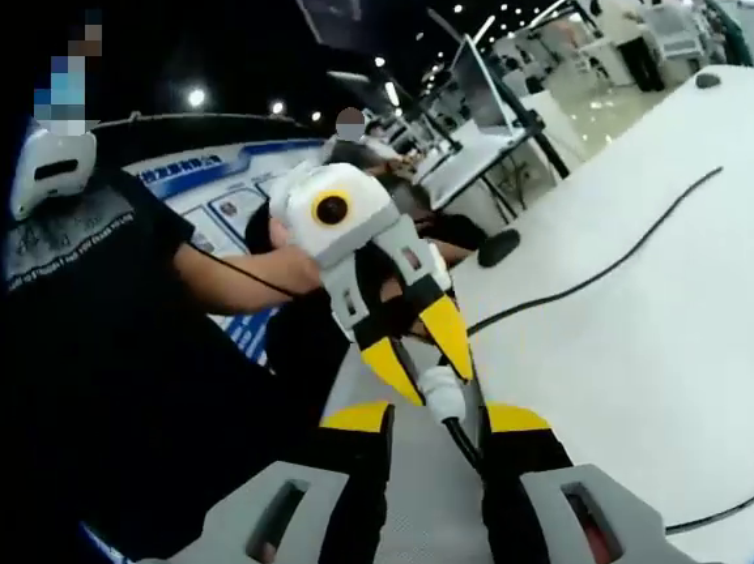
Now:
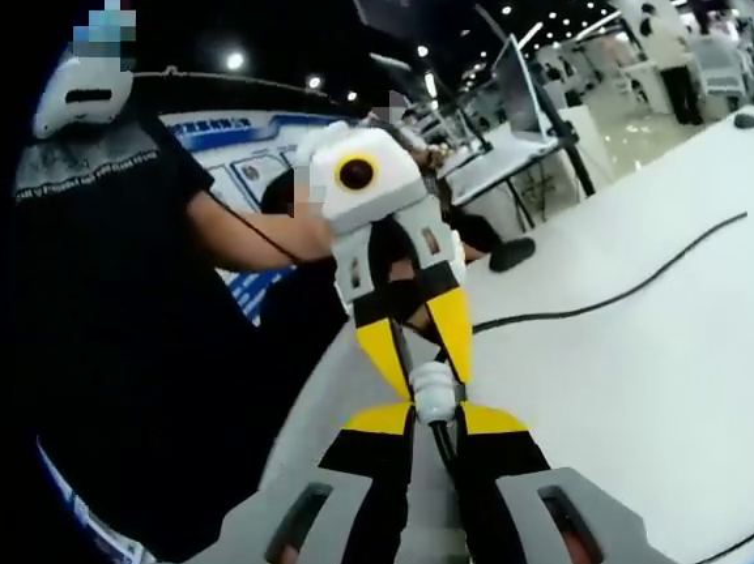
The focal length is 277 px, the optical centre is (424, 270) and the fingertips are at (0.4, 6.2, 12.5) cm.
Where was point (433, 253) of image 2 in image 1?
[415, 269]
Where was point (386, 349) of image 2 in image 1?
[391, 364]
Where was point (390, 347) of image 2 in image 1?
[394, 362]
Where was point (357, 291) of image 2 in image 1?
[354, 318]
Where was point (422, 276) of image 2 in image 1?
[410, 291]
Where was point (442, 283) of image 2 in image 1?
[429, 295]
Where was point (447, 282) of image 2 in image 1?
[434, 293]
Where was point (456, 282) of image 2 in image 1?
[441, 291]
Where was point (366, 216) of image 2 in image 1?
[348, 246]
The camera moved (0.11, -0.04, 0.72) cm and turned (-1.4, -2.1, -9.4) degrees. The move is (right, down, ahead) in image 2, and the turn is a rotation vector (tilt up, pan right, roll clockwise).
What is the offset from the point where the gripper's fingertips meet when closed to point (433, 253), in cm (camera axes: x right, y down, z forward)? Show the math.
Same point in image 1: (415, 269)
Lens distortion: small
With the camera's turn undone = (415, 269) rotated by (1.4, 2.1, 9.4) degrees = (426, 262)
Parallax in y = 262 - 253 = 9 px, too small to triangulate
Estimated depth ≈ 17.4 cm
Right of the camera = (x - centre x) · depth / focal length = (433 - 424) · 17.4 / 277 = 0.6 cm
Down from the camera = (y - centre y) · depth / focal length = (253 - 270) · 17.4 / 277 = -1.1 cm
From the fingertips = (right, down, depth) - fingertips = (0.6, -1.1, 17.4) - (0.4, 6.2, 12.5) = (0.2, -7.3, 4.9) cm
Between the fingers? no
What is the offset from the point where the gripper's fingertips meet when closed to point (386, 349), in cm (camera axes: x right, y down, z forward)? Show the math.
Same point in image 1: (391, 364)
Lens distortion: small
With the camera's turn undone = (391, 364) rotated by (1.4, 2.1, 9.4) degrees = (387, 350)
Parallax in x = 387 - 386 = 1 px, too small to triangulate
Estimated depth ≈ 14.8 cm
Right of the camera ≈ -2.1 cm
Down from the camera ≈ 4.4 cm
From the fingertips = (right, down, depth) - fingertips = (-2.1, 4.4, 14.8) - (0.4, 6.2, 12.5) = (-2.5, -1.8, 2.3) cm
Between the fingers? no
